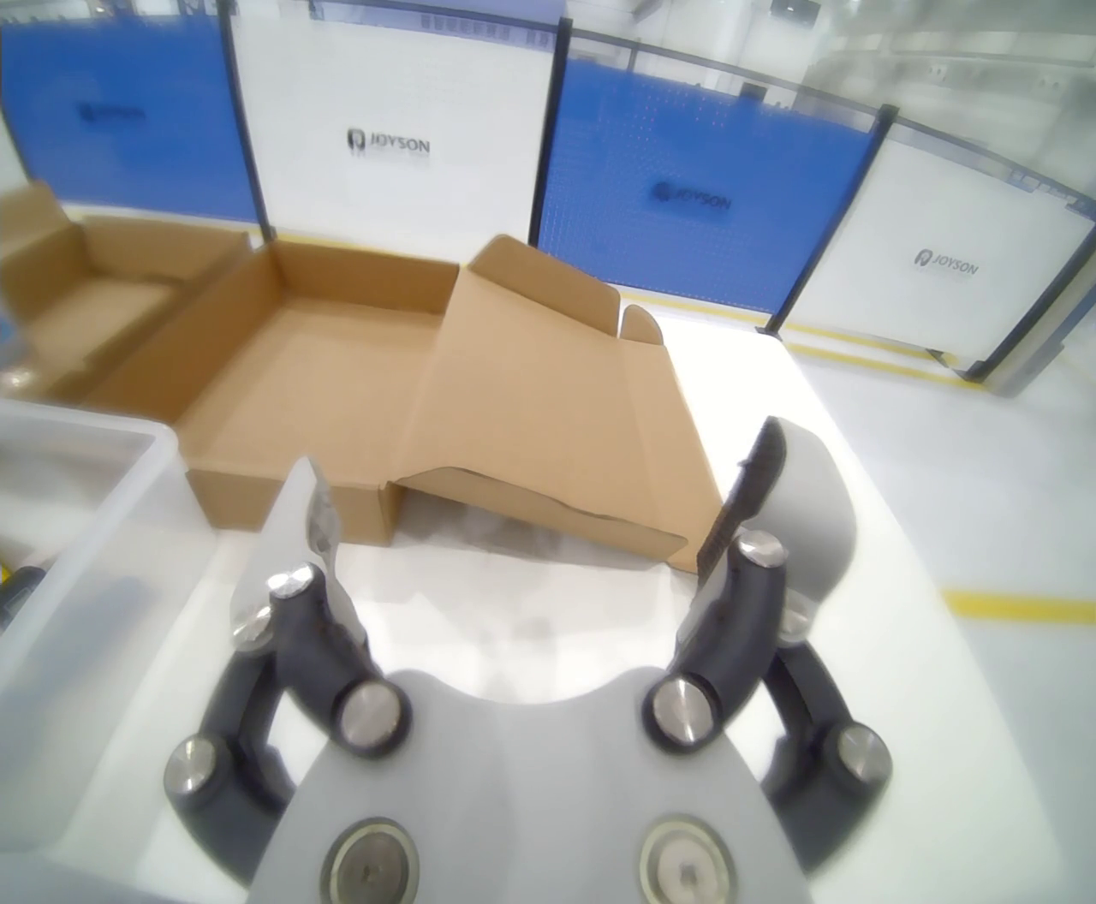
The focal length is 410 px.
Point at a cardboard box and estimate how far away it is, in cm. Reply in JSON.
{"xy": [492, 384], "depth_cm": 34.2}
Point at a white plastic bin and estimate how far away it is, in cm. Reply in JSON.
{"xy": [92, 622], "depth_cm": 16.9}
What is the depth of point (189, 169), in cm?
208.6
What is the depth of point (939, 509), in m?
1.708
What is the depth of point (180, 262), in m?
0.453
